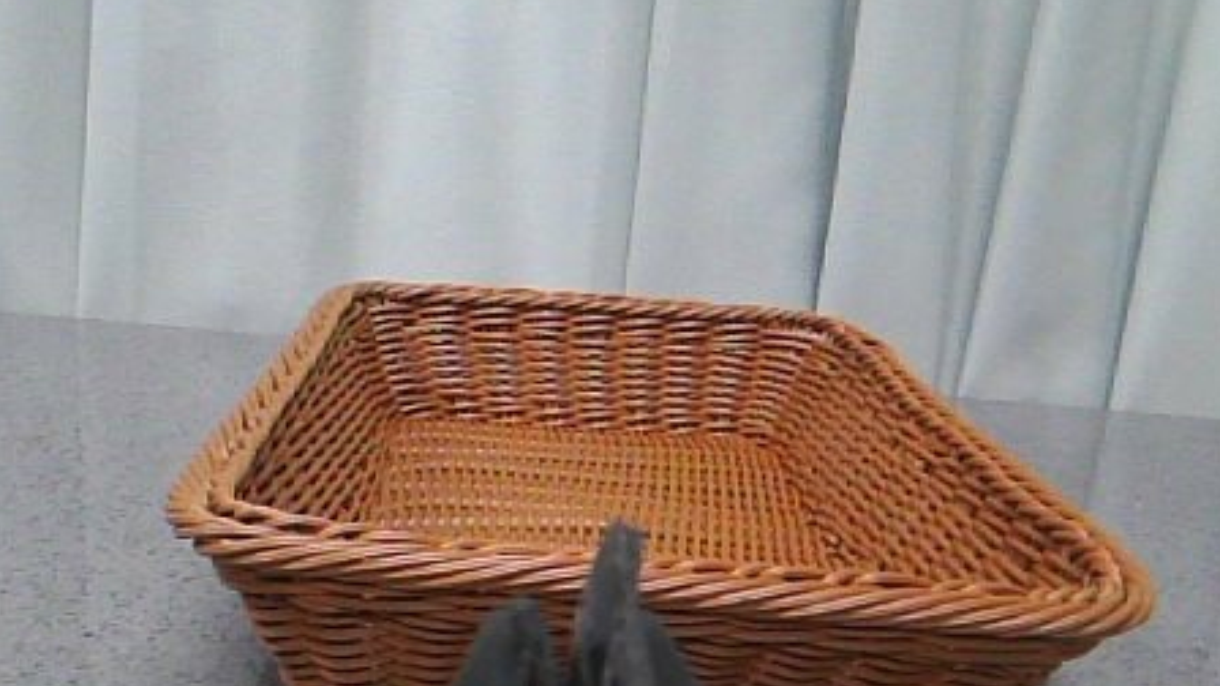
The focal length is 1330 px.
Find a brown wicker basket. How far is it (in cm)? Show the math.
Location: (870, 583)
Opposite edges: (169, 510), (1116, 543)
Apparent span = √((1116 - 169)² + (543 - 510)²) = 948 px
Actual span ≈ 24.0 cm
Distance from the camera = focal length · actual span / apparent span = 1330 · 24.0 / 948 = 33.7 cm
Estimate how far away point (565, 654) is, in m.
0.31
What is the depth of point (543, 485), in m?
0.53
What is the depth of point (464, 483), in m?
0.53
